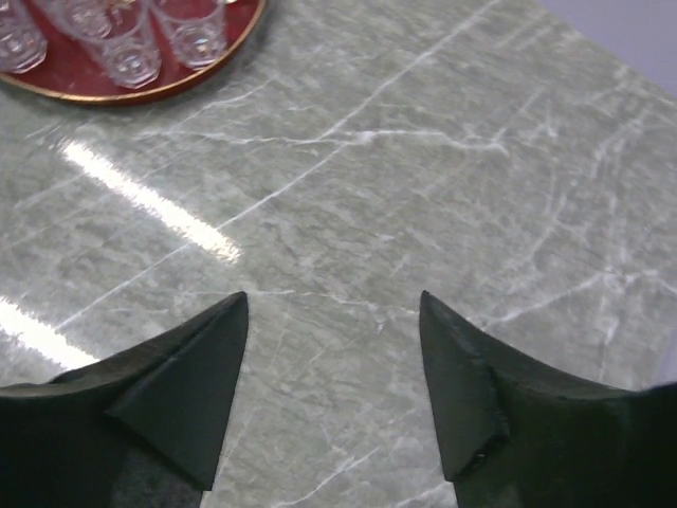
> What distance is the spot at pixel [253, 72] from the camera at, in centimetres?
40.7 cm
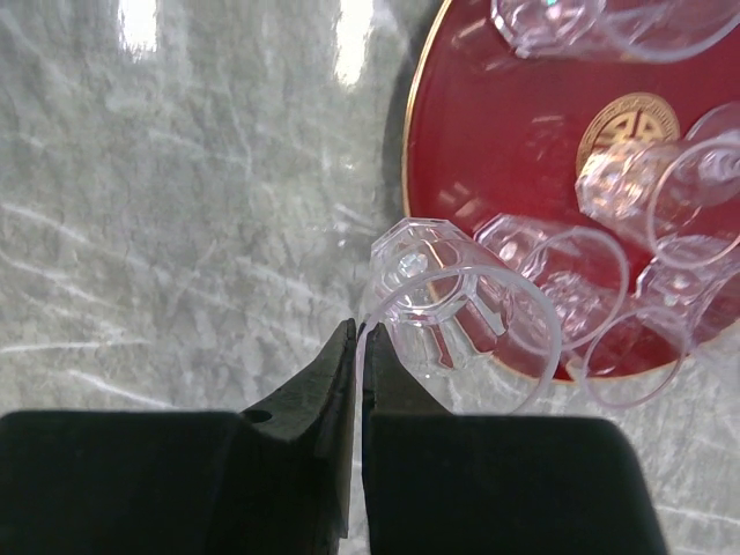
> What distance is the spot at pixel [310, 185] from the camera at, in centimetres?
25.2 cm
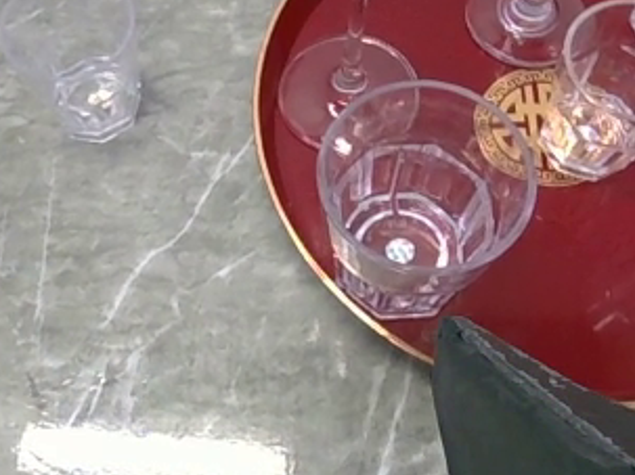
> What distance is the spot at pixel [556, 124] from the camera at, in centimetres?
41.4 cm
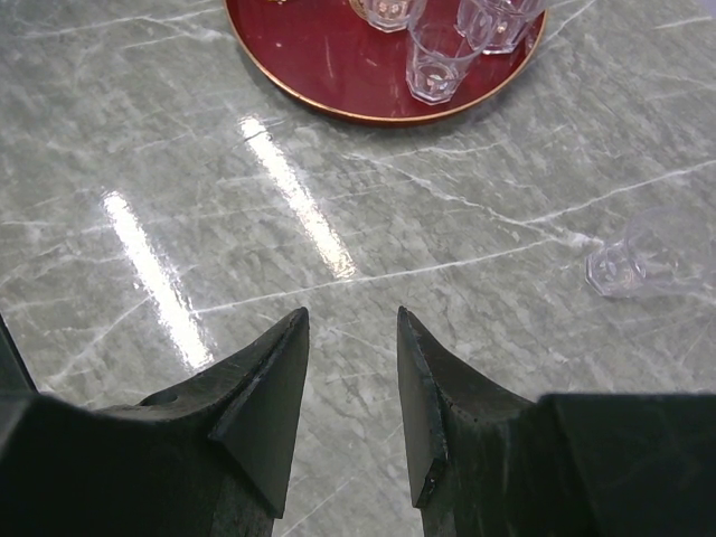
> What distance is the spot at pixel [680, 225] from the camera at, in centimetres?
38.7 cm
